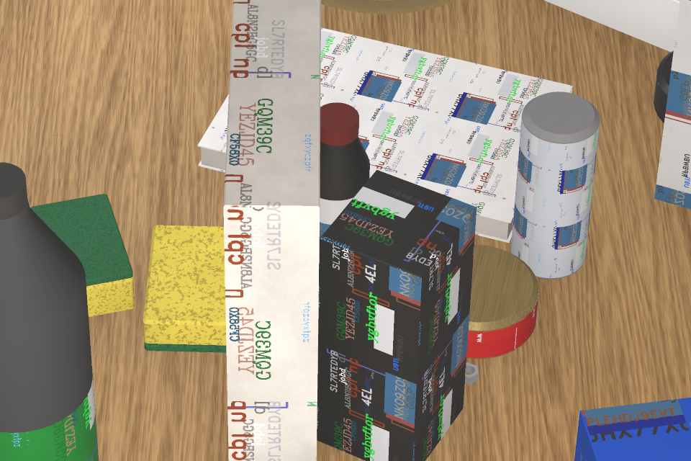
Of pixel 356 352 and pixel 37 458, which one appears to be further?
pixel 356 352

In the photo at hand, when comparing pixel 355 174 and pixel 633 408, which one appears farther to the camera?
pixel 355 174

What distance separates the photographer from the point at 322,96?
193.9 centimetres

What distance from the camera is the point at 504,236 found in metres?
1.85

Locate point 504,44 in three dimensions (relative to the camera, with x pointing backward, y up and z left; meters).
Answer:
(-2.021, 0.145, -0.124)

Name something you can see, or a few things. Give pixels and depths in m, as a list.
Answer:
- box [394,320]: 1.597 m
- nut [473,371]: 1.754 m

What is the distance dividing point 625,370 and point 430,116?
0.27 meters

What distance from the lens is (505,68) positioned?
199.9 cm

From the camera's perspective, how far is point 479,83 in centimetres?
195.3

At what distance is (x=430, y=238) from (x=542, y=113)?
20.2 centimetres

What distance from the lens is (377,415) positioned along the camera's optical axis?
1661 millimetres

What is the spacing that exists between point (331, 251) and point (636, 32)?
20.67 inches

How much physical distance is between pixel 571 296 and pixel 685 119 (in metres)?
0.15

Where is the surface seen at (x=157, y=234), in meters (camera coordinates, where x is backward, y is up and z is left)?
(-1.811, -0.003, 0.132)

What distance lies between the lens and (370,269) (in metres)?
1.58

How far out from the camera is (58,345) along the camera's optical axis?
1467mm

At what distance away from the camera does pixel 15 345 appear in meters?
1.45
